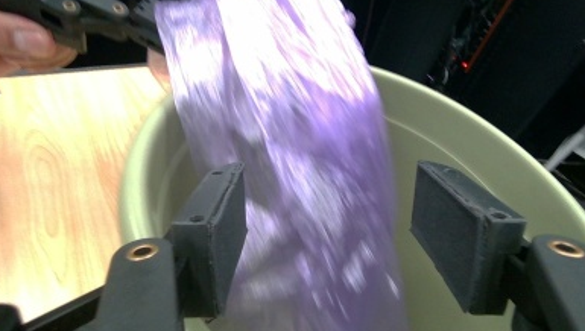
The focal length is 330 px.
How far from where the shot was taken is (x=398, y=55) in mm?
1489

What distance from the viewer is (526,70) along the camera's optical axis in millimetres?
1480

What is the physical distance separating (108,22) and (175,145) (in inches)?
3.32

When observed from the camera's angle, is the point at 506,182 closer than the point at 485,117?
Yes

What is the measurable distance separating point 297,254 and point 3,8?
189mm

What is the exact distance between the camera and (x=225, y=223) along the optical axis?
0.08 m

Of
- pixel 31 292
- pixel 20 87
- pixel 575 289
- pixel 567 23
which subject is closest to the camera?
pixel 575 289

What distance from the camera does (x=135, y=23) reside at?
0.631ft

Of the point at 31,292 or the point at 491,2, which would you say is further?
the point at 491,2

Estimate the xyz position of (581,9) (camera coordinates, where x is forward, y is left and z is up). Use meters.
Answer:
(1.249, -1.130, 0.610)

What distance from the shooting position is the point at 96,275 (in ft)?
0.93

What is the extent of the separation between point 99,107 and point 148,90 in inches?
2.88

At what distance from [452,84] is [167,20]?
6.636 ft

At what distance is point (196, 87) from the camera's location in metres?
0.16

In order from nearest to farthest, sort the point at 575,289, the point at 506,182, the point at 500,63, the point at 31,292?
the point at 575,289 → the point at 506,182 → the point at 31,292 → the point at 500,63

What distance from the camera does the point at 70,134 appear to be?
0.39 metres

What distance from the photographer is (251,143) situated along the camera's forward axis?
0.15 meters

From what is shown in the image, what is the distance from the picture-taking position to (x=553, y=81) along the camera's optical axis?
1.33 meters

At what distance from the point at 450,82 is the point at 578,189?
0.87 m

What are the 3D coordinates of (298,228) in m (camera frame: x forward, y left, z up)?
(0.148, -0.003, -0.028)

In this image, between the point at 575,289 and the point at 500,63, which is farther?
the point at 500,63

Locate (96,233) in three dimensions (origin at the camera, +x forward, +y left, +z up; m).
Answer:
(0.310, 0.181, -0.063)
